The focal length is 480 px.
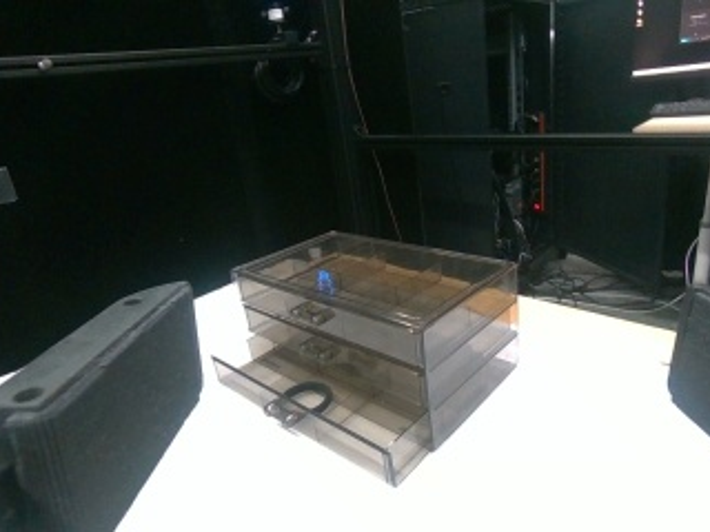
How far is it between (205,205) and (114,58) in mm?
330

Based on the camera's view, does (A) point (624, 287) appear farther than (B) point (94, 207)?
Yes

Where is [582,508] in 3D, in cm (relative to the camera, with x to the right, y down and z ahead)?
(14.1, 15.1, 29.1)

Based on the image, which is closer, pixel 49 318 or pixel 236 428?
pixel 236 428

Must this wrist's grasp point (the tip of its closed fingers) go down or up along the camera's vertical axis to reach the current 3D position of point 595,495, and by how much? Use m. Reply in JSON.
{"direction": "down", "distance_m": 0.140}

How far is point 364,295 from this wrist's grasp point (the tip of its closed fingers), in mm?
340

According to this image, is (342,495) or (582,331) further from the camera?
(582,331)

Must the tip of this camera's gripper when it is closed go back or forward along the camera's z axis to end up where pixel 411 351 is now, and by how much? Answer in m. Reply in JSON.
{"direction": "forward", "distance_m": 0.219}

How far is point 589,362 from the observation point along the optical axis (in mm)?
431

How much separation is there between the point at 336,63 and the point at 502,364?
98.0 cm

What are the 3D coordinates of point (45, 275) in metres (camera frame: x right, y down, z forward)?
(-0.558, 0.018, 0.895)

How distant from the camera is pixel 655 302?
1791 millimetres

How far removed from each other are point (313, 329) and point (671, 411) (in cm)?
28.7

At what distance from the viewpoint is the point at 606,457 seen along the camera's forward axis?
0.325 metres

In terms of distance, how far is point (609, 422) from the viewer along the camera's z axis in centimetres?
35.6

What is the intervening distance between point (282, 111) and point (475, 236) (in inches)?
33.13

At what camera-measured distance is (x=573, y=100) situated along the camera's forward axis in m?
1.747

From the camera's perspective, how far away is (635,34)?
4.505 feet

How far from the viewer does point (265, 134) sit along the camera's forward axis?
1.180 m

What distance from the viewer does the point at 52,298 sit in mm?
908

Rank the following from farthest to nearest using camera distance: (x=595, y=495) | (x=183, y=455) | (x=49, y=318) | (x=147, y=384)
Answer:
(x=49, y=318) → (x=183, y=455) → (x=595, y=495) → (x=147, y=384)

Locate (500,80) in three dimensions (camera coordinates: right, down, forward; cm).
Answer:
(55.6, -70.8, 180.9)

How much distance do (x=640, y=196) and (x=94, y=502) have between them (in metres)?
1.911

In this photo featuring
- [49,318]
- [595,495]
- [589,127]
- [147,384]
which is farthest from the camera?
[589,127]

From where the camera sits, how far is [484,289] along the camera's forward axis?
36.7 centimetres

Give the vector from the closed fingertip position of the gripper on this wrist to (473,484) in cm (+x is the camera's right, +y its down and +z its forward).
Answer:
(6.6, 14.1, 20.8)

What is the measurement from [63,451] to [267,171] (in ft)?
3.858
